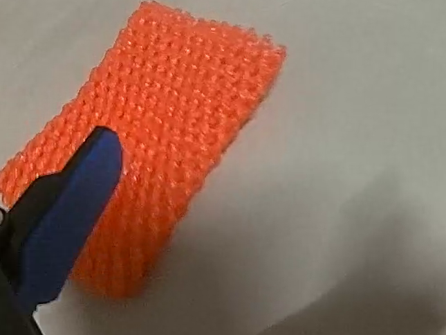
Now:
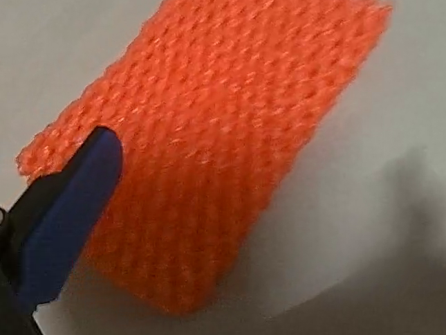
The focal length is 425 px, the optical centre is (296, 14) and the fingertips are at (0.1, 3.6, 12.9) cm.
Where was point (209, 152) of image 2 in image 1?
[138, 171]
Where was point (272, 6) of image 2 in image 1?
[190, 53]
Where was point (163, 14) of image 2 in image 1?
[107, 61]
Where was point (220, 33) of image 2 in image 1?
[150, 76]
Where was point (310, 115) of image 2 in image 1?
[215, 141]
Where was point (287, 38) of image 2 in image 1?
[199, 79]
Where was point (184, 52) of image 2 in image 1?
[122, 92]
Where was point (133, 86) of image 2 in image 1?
[83, 121]
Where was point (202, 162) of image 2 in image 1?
[133, 179]
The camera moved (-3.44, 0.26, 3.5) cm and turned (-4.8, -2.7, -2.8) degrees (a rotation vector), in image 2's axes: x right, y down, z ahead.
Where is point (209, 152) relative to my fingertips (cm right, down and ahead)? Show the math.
Same point in image 1: (138, 171)
Lens distortion: too large to triangulate
Depth ≈ 14.4 cm
Right of the camera ≈ -3.1 cm
Down from the camera ≈ 4.9 cm
From the fingertips = (right, down, depth) − fingertips = (-3.1, 4.9, 14.4) − (0.1, 3.6, 12.9) = (-3.2, 1.3, 1.5) cm
Between the fingers? maybe
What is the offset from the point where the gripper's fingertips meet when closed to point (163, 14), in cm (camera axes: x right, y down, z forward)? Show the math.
Same point in image 1: (107, 61)
Lens distortion: too large to triangulate
Depth ≈ 18.9 cm
Right of the camera ≈ -6.1 cm
Down from the camera ≈ 0.0 cm
From the fingertips = (right, down, depth) − fingertips = (-6.1, 0.0, 18.9) − (0.1, 3.6, 12.9) = (-6.2, -3.6, 6.0) cm
Between the fingers? no
